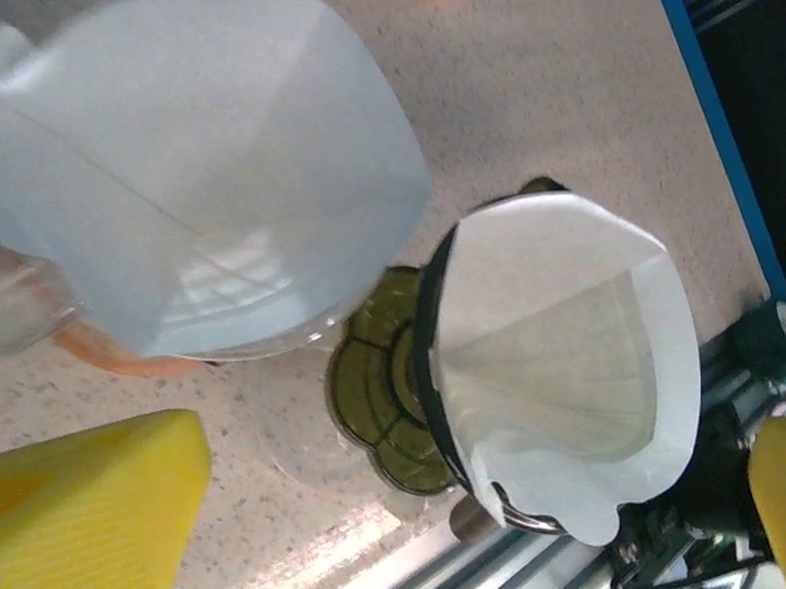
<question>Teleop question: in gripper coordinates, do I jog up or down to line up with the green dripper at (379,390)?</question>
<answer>Down</answer>
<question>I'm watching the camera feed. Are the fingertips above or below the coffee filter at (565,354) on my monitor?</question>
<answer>Below</answer>
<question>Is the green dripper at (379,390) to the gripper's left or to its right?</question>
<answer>Left</answer>
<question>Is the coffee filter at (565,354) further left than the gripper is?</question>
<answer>No</answer>
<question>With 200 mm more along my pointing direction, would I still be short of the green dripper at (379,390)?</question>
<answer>No</answer>
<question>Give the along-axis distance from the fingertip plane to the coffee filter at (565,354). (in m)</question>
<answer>0.103 m</answer>
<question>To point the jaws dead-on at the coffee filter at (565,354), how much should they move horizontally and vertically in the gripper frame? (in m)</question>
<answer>0.033 m to the right, then 0.063 m down</answer>
